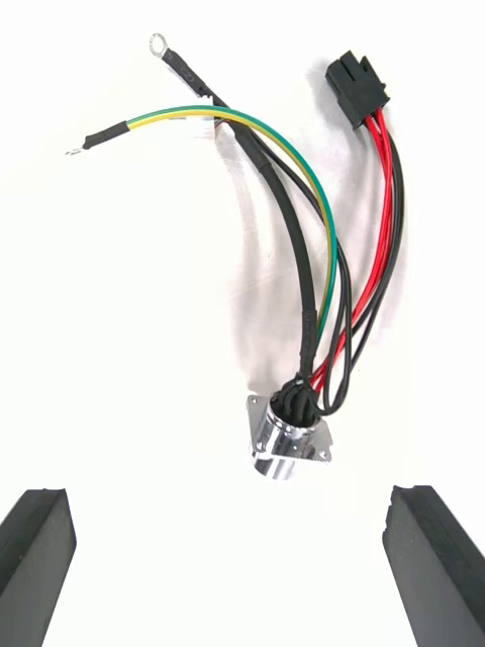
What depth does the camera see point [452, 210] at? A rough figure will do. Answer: Approximately 6in
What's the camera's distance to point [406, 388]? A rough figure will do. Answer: Approximately 7in
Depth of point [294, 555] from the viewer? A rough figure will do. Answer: Approximately 7in
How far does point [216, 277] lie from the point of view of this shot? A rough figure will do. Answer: Approximately 7in
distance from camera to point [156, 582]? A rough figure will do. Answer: Approximately 7in
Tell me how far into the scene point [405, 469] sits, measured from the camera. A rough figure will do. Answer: Approximately 7in
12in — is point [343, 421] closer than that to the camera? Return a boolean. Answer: True
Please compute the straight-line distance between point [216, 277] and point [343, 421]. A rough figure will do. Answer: Approximately 3in
